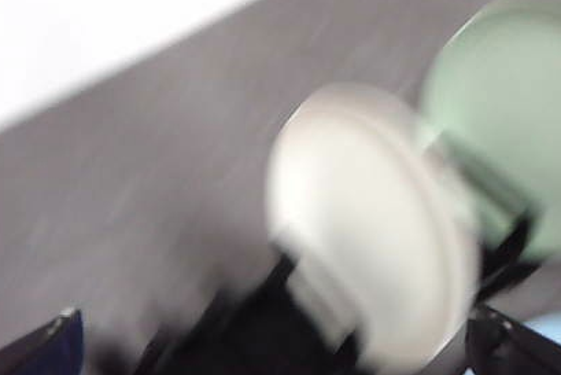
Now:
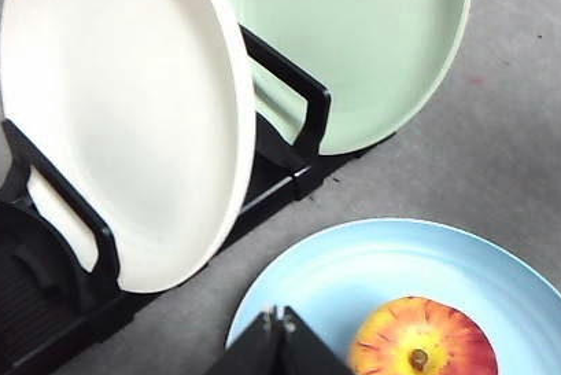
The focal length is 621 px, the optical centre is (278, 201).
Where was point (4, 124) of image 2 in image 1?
[272, 241]
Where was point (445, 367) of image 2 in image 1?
out of view
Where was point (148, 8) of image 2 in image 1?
[379, 168]
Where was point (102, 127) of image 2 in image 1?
[339, 242]
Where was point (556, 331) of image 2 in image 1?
out of view
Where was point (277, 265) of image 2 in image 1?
hidden
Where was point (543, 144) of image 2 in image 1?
out of view
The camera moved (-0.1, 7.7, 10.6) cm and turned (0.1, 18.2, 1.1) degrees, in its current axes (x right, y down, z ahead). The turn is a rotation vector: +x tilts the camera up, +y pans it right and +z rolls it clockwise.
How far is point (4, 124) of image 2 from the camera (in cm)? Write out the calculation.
Same point in image 1: (272, 241)
Lens distortion: small
Without the rotation = (272, 241) rotated by (-0.1, -18.2, -1.1) degrees = (68, 246)
Shift in y = 246 - 124 = 122 px
Pixels from centre = 246 - 201 = 45 px
Depth = (focal length * move down - pixels from centre * move ahead) / shift = (621 * 7.7 - 45 * 10.6) / 122 = (4781.7 - 477) / 122 = 4304.7 / 122 = 35.3 cm
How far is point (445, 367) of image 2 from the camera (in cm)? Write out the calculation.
Same point in image 1: out of view, so can't triangulate
Depth by eye ≈ 27.4 cm
